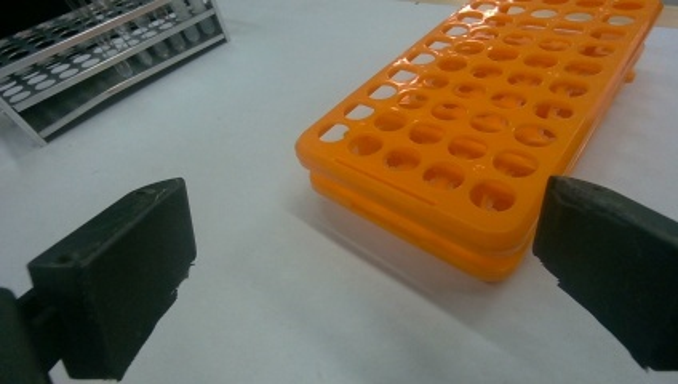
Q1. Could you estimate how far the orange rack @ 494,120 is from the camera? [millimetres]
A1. Approximately 176 millimeters.

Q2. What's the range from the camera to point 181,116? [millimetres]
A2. Approximately 335 millimeters.

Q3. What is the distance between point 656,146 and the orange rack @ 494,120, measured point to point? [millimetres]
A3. Approximately 117 millimeters.

